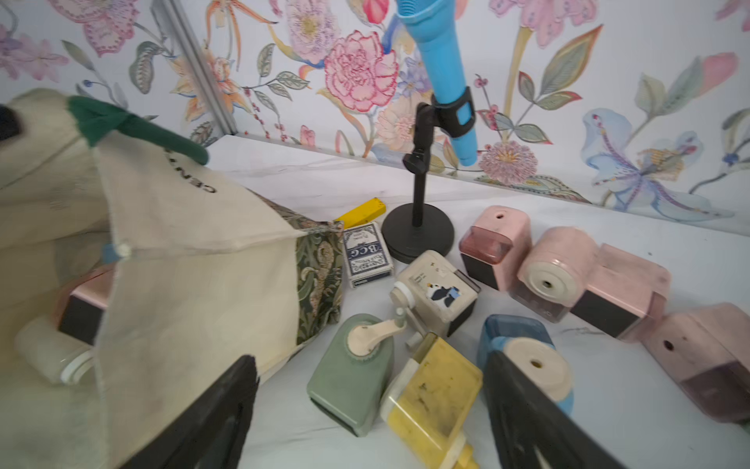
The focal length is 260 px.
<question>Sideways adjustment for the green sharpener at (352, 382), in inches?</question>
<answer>Roughly 0.5 in to the left for the green sharpener at (352, 382).</answer>
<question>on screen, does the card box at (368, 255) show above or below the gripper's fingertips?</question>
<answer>In the 2D image, the card box at (368, 255) is above the gripper's fingertips.</answer>
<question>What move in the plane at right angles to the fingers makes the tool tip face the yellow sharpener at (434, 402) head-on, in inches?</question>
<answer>Just 2.2 in to the right and 5.3 in down.</answer>
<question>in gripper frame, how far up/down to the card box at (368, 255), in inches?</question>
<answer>In gripper coordinates, the vertical correction needed to align with the card box at (368, 255) is 4.5 in down.</answer>
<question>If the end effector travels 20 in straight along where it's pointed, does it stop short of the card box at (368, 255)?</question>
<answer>no</answer>
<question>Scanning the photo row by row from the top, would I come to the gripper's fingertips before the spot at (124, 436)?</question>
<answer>Yes.</answer>
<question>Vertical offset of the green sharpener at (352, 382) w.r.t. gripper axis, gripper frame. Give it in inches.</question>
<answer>Estimate: 4.8 in down.</answer>
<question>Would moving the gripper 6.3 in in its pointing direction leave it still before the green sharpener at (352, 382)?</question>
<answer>no</answer>
